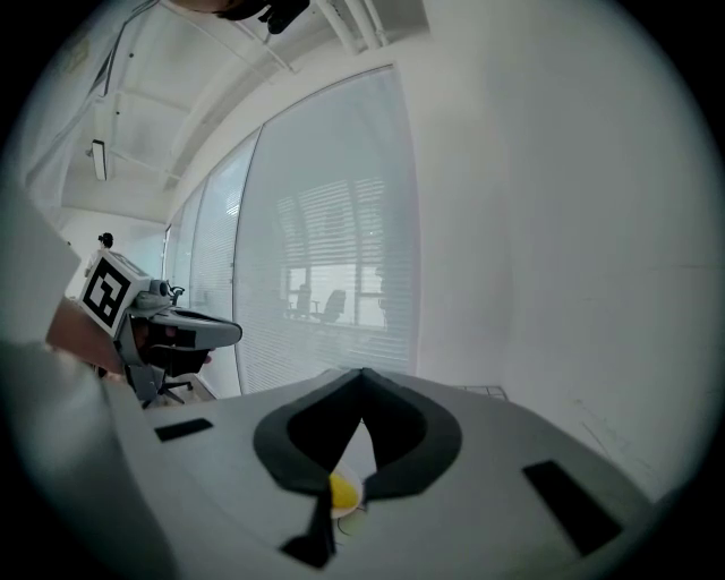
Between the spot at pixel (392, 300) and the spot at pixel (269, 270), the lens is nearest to the spot at pixel (392, 300).
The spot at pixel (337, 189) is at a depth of 64.0 cm.
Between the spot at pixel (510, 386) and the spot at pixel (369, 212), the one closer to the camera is the spot at pixel (510, 386).
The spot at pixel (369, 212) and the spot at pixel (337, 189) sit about 19.3 cm from each other.
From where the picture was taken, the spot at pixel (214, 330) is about 15.3 cm away.
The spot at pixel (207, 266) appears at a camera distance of 112.1 cm.
